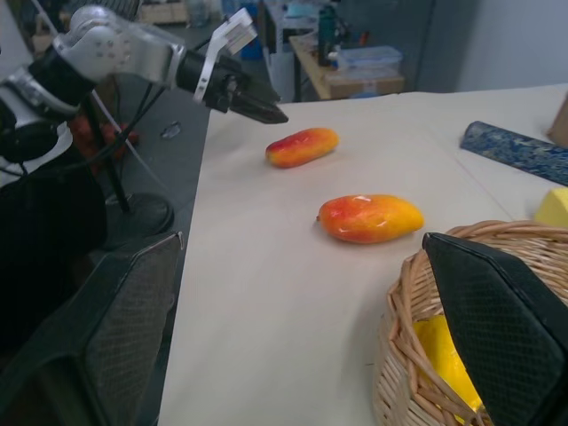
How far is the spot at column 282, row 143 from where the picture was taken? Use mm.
The spot at column 282, row 143 sits about 490 mm away.
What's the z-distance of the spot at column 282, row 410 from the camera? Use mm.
Depth: 252 mm.
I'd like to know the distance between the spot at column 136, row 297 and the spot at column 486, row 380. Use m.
About 0.074 m, straight-line.
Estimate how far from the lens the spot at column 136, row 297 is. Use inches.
Roughly 2.8 in from the viewpoint.
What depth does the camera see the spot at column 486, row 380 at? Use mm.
About 72 mm.
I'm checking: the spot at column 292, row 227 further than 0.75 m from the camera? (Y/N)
N
